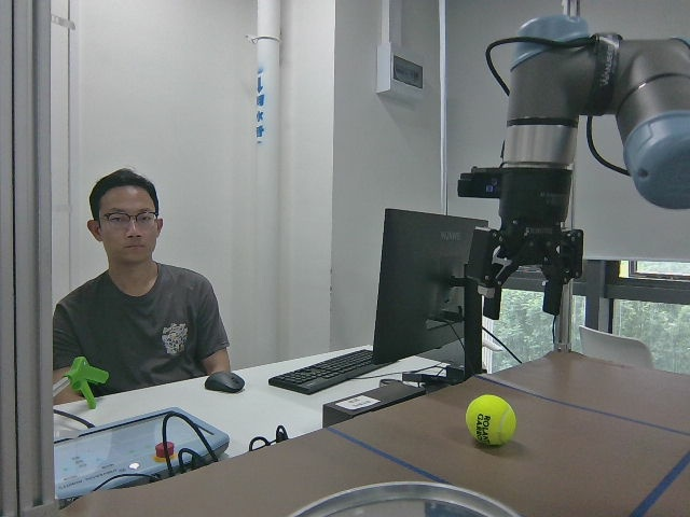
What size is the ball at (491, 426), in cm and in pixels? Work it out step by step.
Physical size ≈ 6.8 cm
Opposite edges: (491, 394), (491, 445)
Size in pixels = 445 - 394 = 51 px
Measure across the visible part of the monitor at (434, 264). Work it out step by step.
Physical size ≈ 31.7 cm
Opposite edges: (427, 351), (439, 215)
Size in pixels = sqrt((439 - 427)^2 + (351 - 215)^2) = 137 px
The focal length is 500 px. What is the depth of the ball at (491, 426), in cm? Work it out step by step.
Distance = focal length * physical size / size in pixels = 500 * 6.8 / 51 = 66.7 cm
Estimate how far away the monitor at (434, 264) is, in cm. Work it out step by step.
Distance = focal length * physical size / size in pixels = 500 * 31.7 / 137 = 115.7 cm
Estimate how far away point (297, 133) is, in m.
2.474
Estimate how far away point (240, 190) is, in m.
2.628
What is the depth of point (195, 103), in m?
2.447
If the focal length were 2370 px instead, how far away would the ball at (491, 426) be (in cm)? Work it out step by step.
Distance = focal length * physical size / size in pixels = 2370 * 6.8 / 51 = 316.0 cm
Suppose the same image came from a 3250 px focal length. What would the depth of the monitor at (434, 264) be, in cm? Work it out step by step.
Distance = focal length * physical size / size in pixels = 3250 * 31.7 / 137 = 752.0 cm
